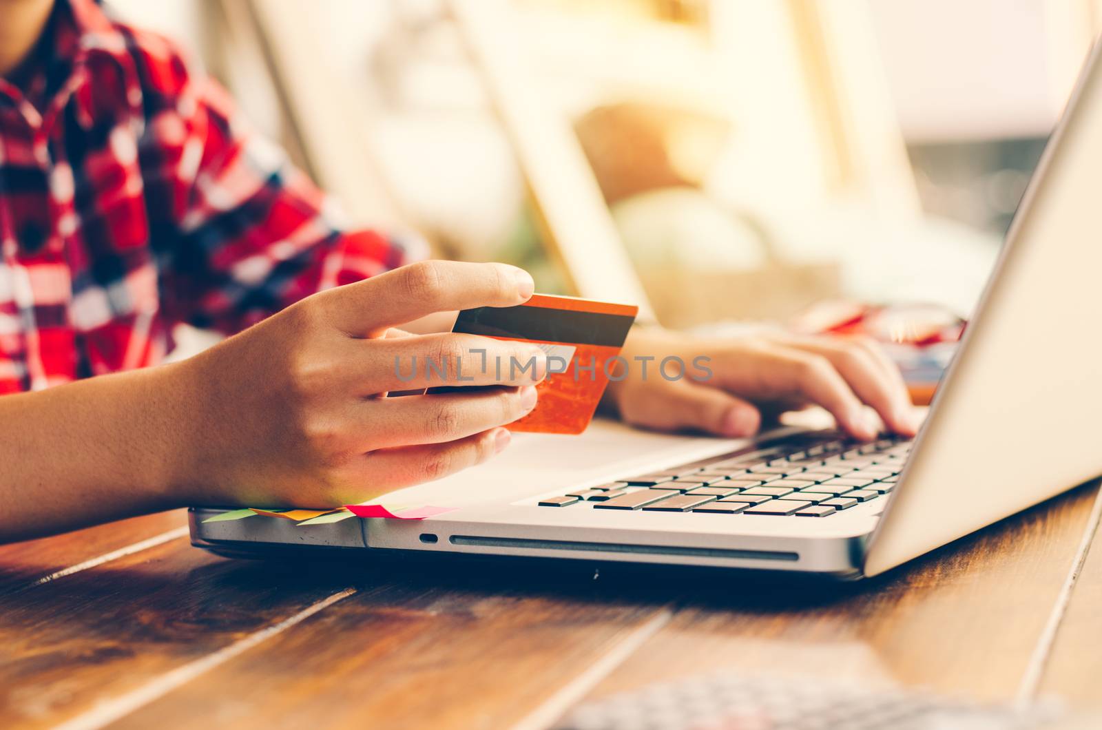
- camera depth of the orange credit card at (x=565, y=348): 0.555 m
